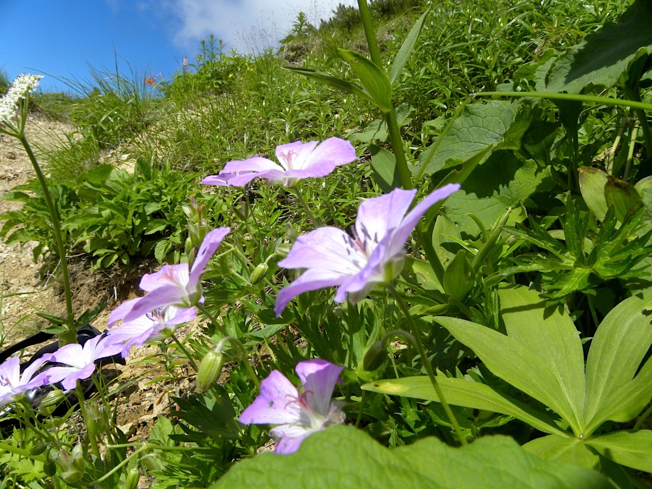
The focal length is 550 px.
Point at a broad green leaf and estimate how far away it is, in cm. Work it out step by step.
Position in the image: (467, 399)
Edges: (364, 385), (569, 434)
Span in the image = sqrt((569 - 364)^2 + (434 - 385)^2) = 211 px
True span: about 4.9 cm
Depth = focal length * true span / span in the image = 550 * 4.9 / 211 = 12.8 cm
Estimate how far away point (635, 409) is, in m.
0.122
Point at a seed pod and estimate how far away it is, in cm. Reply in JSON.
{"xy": [209, 370], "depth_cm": 12.2}
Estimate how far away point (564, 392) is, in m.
0.135
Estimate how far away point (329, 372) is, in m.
0.112
